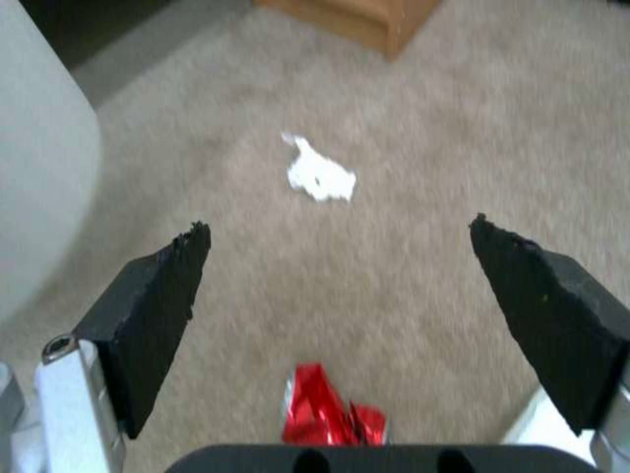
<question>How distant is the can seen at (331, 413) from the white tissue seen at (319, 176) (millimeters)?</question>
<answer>Looks like 279 mm.</answer>
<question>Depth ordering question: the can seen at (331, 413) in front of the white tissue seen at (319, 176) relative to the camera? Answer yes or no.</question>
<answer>yes</answer>
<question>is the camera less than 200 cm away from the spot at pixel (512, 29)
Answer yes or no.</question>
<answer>yes</answer>
